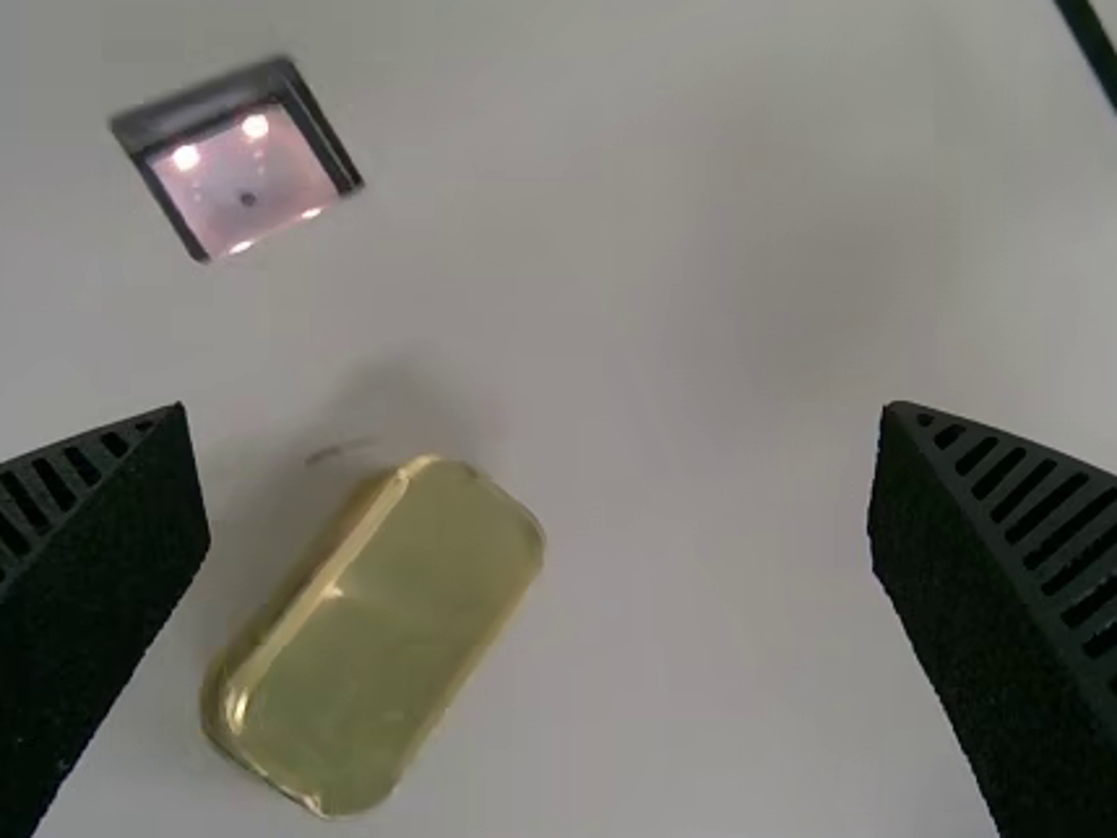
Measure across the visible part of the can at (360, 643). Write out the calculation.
Physical size ≈ 9.2 cm
Endpoints: (266, 780), (480, 472)
Size in the image = sqrt((480 - 266)^2 + (780 - 472)^2) = 375 px
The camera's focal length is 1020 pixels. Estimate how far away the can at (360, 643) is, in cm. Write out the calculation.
Distance = focal length * physical size / size in the image = 1020 * 9.2 / 375 = 25.0 cm
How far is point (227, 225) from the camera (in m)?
0.313
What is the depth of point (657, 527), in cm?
35.4
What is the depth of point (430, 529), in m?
0.266
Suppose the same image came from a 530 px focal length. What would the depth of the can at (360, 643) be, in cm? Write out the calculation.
Distance = focal length * physical size / size in the image = 530 * 9.2 / 375 = 13.0 cm
